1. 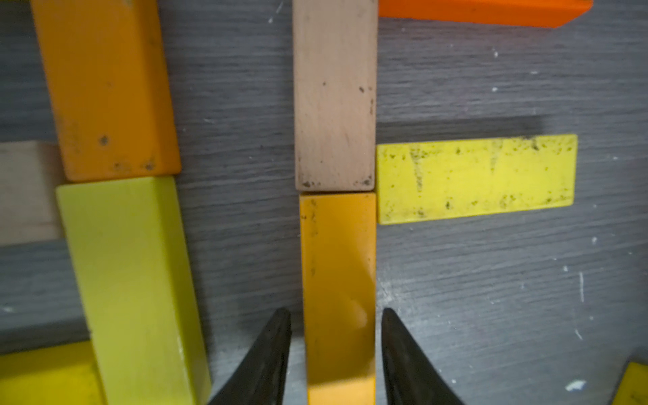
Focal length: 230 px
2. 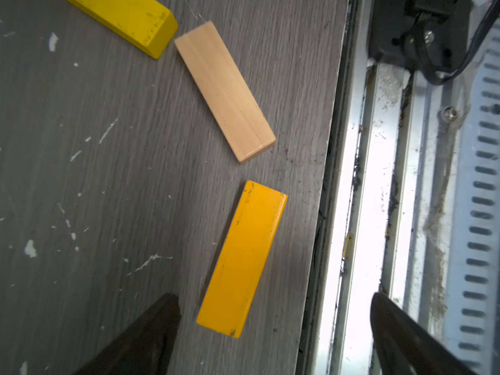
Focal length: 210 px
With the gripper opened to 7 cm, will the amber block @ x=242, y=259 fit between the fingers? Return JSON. {"result": true}
